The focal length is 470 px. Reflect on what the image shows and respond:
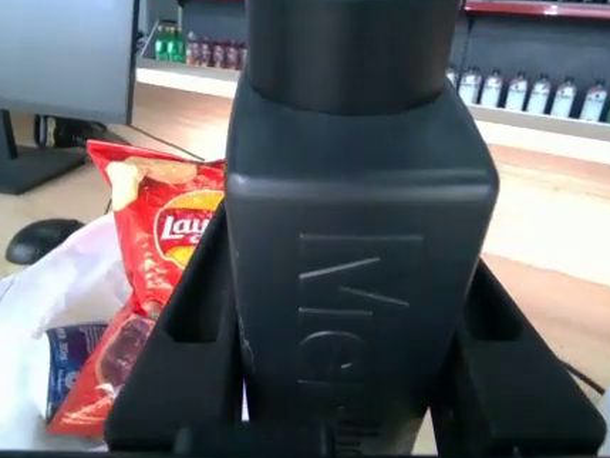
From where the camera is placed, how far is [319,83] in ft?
0.214

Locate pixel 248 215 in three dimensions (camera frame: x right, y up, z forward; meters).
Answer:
(-0.008, 0.002, 0.063)

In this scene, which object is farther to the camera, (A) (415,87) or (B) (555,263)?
(B) (555,263)

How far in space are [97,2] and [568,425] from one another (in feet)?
2.264

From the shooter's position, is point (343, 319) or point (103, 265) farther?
point (103, 265)

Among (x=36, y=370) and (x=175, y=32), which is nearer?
(x=36, y=370)

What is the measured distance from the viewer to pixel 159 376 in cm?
7.4

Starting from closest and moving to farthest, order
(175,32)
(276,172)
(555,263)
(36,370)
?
(276,172), (36,370), (555,263), (175,32)

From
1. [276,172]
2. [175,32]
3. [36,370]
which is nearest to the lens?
[276,172]

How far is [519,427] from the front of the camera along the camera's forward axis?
0.068m

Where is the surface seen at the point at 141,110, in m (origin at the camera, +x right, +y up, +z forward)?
(-0.262, 0.190, 0.735)

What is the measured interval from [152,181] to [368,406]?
0.245 meters

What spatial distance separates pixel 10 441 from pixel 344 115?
29.8 cm

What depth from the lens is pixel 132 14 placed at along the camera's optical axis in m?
0.590

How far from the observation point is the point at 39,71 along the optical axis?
0.625 metres

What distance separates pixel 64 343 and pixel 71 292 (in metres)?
0.046

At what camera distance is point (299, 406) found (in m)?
0.089

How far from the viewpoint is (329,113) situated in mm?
68

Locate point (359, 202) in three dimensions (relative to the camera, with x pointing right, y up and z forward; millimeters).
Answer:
(7, 3, 62)

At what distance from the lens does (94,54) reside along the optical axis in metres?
0.609

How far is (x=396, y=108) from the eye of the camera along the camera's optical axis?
6.8cm

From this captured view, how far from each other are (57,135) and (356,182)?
34.62 inches

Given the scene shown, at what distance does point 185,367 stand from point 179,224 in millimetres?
236
